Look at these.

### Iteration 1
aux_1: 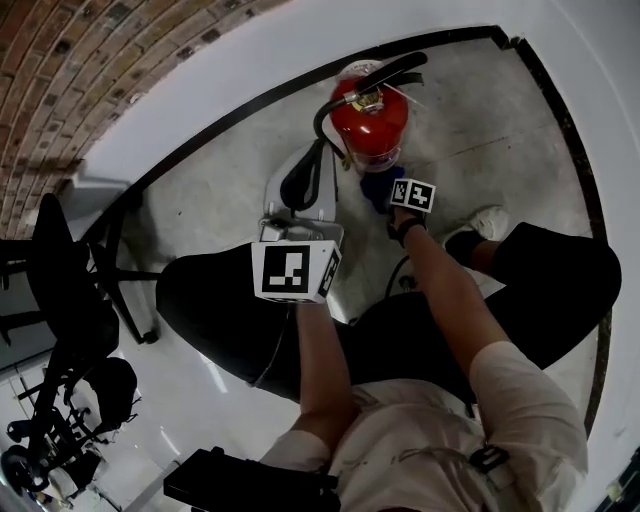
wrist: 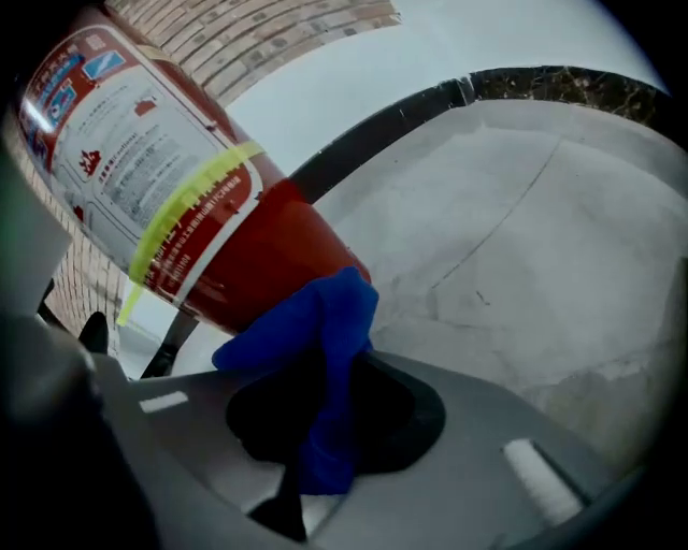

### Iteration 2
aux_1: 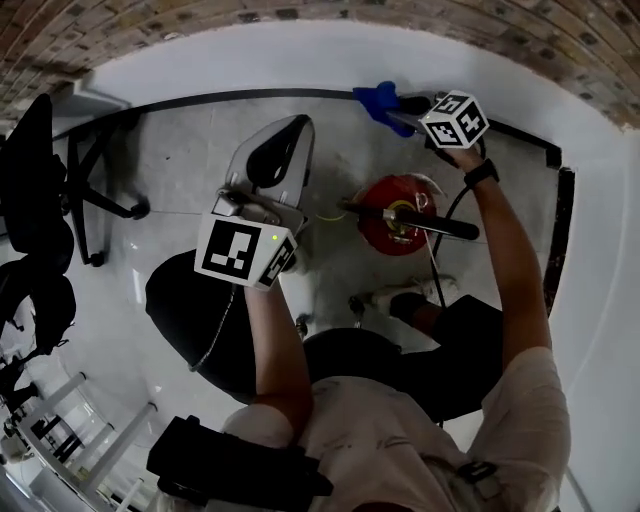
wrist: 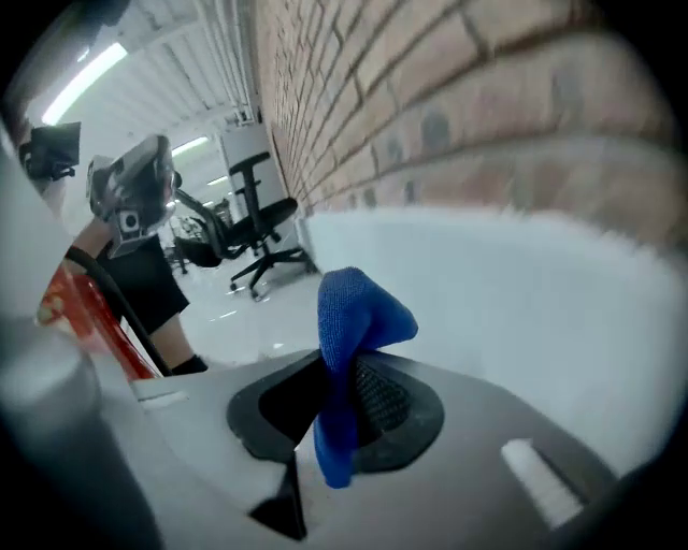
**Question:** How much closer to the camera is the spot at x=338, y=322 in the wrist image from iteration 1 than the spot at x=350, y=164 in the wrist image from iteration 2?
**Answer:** 7 in.

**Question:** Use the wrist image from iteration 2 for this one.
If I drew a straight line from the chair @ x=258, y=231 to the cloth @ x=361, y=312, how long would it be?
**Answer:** 35 in.

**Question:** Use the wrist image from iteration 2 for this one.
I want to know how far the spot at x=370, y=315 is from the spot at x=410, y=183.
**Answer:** 6 in.

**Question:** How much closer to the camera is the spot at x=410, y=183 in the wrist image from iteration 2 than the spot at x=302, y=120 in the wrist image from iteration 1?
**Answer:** 4 in.

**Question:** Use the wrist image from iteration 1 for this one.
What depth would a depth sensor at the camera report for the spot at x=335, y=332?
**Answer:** 4 in.

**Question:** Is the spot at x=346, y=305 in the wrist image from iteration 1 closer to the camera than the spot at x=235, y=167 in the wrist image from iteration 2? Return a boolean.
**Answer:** True

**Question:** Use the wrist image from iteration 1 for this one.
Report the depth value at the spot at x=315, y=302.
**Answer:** 4 in.

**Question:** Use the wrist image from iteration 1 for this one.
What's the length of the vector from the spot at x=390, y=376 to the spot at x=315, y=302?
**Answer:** 2 in.

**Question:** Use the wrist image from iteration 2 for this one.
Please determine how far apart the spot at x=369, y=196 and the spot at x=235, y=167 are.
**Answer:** 30 in.

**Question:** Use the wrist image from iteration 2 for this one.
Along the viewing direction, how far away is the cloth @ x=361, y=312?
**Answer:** 4 in.

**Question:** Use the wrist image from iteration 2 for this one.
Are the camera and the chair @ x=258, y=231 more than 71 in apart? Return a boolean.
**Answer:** False

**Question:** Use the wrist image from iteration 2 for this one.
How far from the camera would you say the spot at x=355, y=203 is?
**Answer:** 12 in.

